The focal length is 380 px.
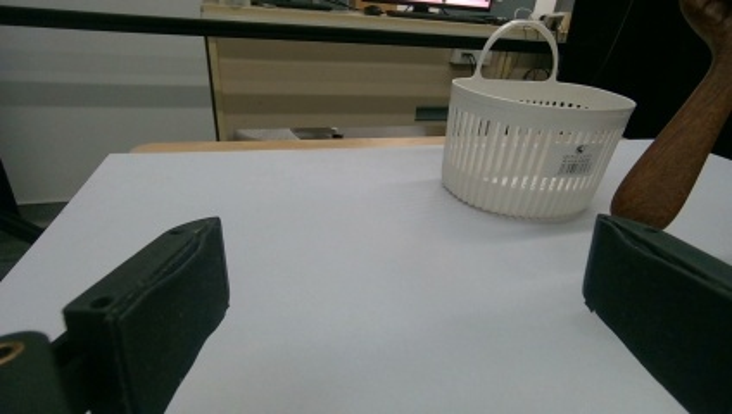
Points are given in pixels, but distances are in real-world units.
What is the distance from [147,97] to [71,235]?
46.41 inches

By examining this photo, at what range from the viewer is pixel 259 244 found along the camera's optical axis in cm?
27.1

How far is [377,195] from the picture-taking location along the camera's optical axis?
35.3cm

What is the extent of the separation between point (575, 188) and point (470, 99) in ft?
0.392

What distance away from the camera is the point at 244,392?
0.554 feet

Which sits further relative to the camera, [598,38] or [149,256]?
[598,38]

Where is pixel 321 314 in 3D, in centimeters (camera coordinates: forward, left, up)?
(21.4, 2.6, -6.2)

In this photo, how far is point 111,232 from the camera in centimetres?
27.0

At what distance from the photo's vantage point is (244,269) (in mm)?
244

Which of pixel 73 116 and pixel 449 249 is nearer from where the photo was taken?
pixel 449 249

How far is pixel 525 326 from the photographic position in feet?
0.713

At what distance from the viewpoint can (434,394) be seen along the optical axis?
0.175 m

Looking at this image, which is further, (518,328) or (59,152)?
(59,152)

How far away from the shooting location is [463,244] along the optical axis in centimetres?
29.0

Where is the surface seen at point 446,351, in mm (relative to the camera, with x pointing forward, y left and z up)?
(197, -42, -76)

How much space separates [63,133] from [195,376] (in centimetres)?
142.2

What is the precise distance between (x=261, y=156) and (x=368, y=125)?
3.926 feet
